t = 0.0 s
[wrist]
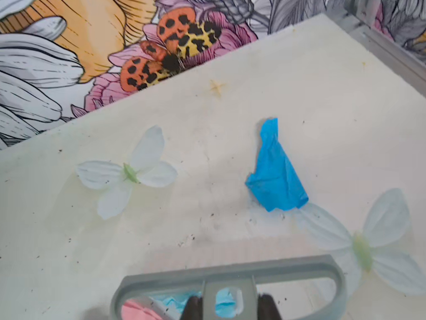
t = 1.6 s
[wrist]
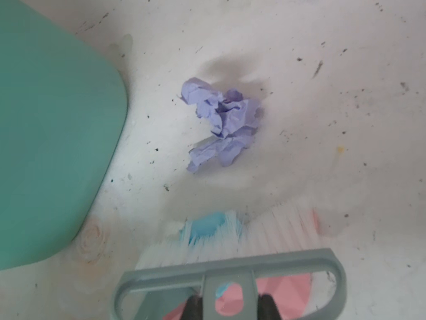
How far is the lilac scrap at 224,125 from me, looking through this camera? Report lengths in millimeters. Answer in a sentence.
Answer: The lilac scrap at 224,125 is at a depth of 194 mm.
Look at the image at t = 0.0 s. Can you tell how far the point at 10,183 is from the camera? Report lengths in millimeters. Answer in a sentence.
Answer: The point at 10,183 lies at roughly 339 mm from the camera.
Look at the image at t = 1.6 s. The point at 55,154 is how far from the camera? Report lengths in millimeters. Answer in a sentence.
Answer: The image puts the point at 55,154 at a depth of 201 mm.
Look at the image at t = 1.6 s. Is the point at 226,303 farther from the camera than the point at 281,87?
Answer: No
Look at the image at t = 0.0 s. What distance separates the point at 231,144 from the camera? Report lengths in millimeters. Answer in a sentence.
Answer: The point at 231,144 lies at roughly 314 mm from the camera.
